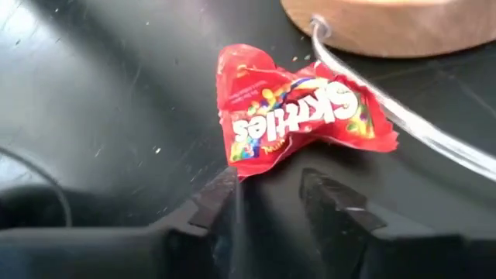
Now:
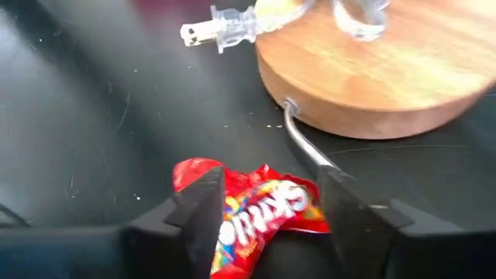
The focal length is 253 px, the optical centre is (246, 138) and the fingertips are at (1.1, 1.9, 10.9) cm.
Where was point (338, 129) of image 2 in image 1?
[381, 47]
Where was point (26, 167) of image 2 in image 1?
[53, 132]
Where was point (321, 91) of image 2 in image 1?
out of view
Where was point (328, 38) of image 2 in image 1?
out of view
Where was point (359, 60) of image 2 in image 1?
out of view
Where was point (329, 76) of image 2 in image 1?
out of view
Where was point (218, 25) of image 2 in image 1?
out of view
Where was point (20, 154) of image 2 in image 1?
[46, 122]
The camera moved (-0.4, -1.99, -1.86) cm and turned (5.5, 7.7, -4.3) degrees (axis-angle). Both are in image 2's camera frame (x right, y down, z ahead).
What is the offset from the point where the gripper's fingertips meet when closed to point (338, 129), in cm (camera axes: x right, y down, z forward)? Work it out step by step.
In image 1: (381, 47)
Lens distortion: small
Without the rotation = (381, 47) rotated by (-5.5, -7.7, 4.3) degrees = (342, 86)
Shift in y = 86 − 129 = -43 px
Pixels from centre = 86 − 138 = -52 px
Depth = (focal length × move down − pixels from centre × move ahead) ÷ shift = (253 × (-1.99) − (-52) × (-1.86)) ÷ (-43) = (-503.47 − 96.72) ÷ (-43) = -600.19 ÷ (-43) = 14.0 cm
Right of the camera = (x − centre x) × depth ÷ focal length = (338 − 246) × 14.0 ÷ 253 = 5.1 cm
Down from the camera = (y − centre y) × depth ÷ focal length = (129 − 138) × 14.0 ÷ 253 = -0.5 cm
From the fingertips = (right, down, depth) − fingertips = (5.1, -0.5, 14.0) − (1.1, 1.9, 10.9) = (4.0, -2.4, 3.1) cm
Would the fingertips close on that exact spot? no
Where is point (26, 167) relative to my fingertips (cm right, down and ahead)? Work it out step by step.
In image 1: (53, 132)
Lens distortion: small
Without the rotation = (53, 132) rotated by (-5.5, -7.7, 4.3) degrees = (-7, 139)
Shift in x = -7 − 26 = -33 px
Pixels from centre = -7 − 246 = -253 px
Depth = (focal length × move right − pixels from centre × move ahead) ÷ shift = (253 × (-0.4) − (-253) × (-1.86)) ÷ (-33) = (-101.2 − 470.58) ÷ (-33) = -571.78 ÷ (-33) = 17.3 cm
Right of the camera ≈ -15.3 cm
Down from the camera ≈ 2.0 cm
From the fingertips = (right, down, depth) − fingertips = (-15.3, 2.0, 17.3) − (1.1, 1.9, 10.9) = (-16.4, 0.1, 6.4) cm
Would the fingertips close on that exact spot? no
